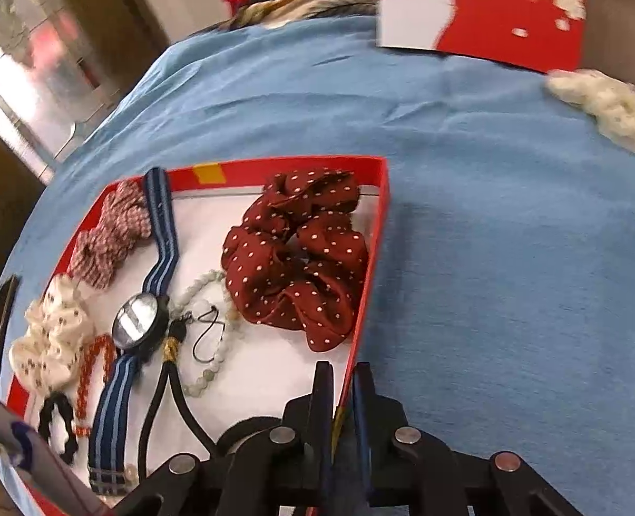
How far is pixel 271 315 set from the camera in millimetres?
143

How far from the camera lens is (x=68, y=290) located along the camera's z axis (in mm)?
188

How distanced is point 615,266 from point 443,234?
0.359 feet

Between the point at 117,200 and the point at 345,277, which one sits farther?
the point at 117,200

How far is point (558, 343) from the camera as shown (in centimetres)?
12.1

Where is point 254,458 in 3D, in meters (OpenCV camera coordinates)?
(-0.015, 0.046, 0.064)

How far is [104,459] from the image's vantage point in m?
0.117

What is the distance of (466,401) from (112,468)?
182mm

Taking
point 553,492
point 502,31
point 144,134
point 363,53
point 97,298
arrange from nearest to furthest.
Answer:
point 553,492
point 97,298
point 502,31
point 363,53
point 144,134

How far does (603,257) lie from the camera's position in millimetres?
132

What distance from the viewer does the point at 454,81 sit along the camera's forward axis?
10.10 inches

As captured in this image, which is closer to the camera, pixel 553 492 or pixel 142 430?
pixel 553 492

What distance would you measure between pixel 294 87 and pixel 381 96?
3.94 inches

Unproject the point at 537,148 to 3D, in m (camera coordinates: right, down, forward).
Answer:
(0.156, -0.084, 0.186)

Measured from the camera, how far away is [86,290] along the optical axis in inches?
8.77

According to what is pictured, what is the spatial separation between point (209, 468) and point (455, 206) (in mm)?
178

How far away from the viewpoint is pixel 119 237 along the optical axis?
22.0cm

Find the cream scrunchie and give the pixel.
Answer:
(608, 107)
